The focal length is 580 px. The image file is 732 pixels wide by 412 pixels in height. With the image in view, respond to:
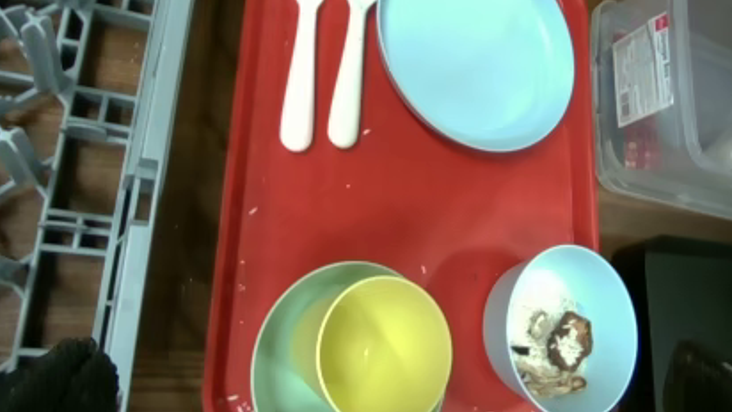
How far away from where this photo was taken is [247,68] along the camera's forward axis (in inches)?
14.53

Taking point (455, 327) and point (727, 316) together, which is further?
point (727, 316)

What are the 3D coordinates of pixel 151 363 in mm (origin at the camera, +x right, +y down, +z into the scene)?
(-120, 88, 334)

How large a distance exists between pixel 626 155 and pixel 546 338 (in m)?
0.168

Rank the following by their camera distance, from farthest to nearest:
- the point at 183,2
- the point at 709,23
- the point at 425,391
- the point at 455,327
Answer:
the point at 709,23, the point at 455,327, the point at 425,391, the point at 183,2

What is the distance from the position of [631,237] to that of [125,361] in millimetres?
419

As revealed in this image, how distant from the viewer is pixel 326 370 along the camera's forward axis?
0.286 m

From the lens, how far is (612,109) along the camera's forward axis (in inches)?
18.94

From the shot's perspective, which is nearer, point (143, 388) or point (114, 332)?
point (114, 332)

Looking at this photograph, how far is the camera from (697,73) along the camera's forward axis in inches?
22.26

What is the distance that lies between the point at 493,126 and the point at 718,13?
0.851 feet

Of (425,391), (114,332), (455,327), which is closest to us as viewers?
(114,332)

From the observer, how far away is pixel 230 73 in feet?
1.237

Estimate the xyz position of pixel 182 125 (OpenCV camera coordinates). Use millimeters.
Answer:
(-114, -50, 359)

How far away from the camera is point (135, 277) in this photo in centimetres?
24.5

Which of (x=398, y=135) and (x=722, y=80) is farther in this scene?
(x=722, y=80)

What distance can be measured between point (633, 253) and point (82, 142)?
0.408 meters

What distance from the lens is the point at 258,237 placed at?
1.203 feet

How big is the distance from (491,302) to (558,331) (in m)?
0.054

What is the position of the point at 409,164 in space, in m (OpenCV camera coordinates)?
(0.032, -0.031, 0.417)

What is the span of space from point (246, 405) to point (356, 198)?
5.74 inches

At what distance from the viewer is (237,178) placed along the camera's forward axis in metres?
0.363

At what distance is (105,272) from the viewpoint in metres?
0.315
